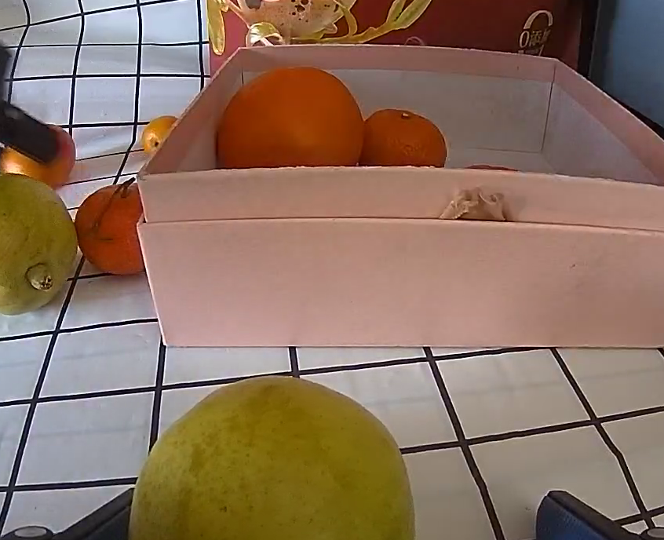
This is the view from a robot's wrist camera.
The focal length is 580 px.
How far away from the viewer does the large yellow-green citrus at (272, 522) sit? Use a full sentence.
The distance from the camera to the large yellow-green citrus at (272, 522) is 8.6 cm.
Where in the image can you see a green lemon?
(9, 243)
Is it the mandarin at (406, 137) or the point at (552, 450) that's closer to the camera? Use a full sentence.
Between the mandarin at (406, 137) and the point at (552, 450), the one that comes first in depth is the point at (552, 450).
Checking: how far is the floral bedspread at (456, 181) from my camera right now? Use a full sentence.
I can't answer that: there isn't a floral bedspread in the photo.
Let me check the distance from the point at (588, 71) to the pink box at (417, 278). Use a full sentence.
The point at (588, 71) and the pink box at (417, 278) are 31.1 cm apart.
